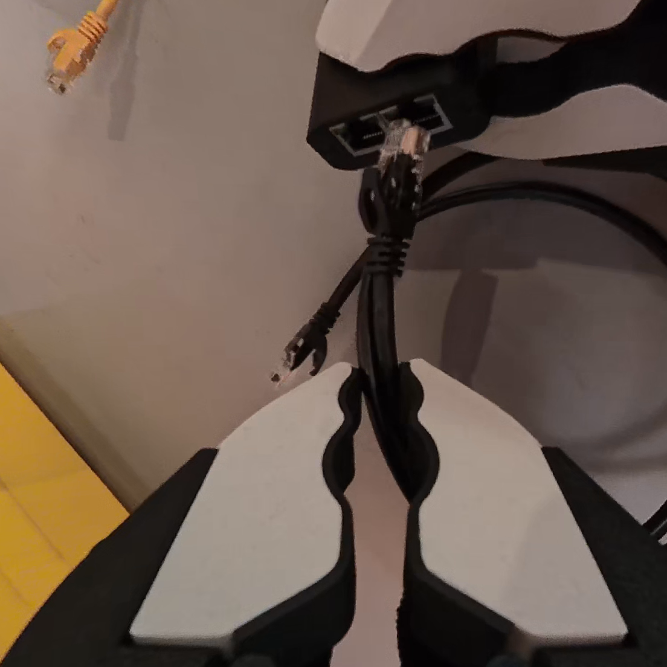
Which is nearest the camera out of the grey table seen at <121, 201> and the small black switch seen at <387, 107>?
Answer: The small black switch is closer to the camera.
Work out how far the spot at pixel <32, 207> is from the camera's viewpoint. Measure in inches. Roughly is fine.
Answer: Somewhere near 13 in.
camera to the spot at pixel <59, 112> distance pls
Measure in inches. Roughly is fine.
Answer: About 12 in from the camera.
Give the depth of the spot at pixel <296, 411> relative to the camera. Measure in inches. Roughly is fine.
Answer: Depth: 4 in.
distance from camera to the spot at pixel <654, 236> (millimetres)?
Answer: Roughly 170 mm.
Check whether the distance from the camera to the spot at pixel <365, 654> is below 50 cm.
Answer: Yes
